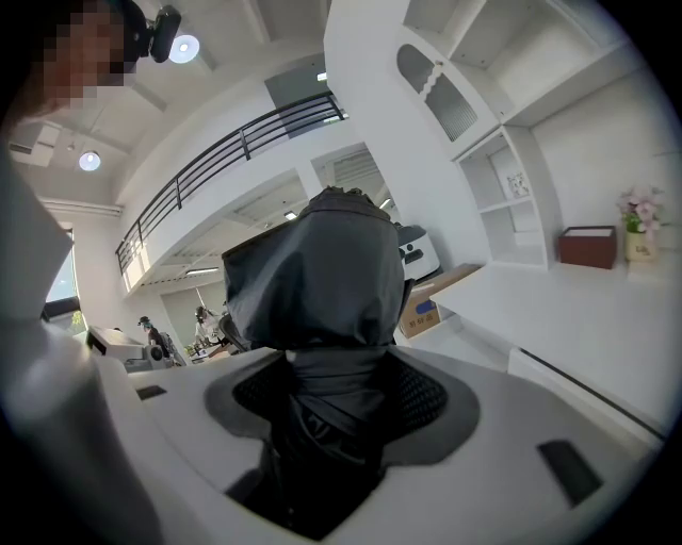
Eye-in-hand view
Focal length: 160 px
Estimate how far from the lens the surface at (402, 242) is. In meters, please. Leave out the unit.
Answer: 1.166
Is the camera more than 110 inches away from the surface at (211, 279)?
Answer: Yep
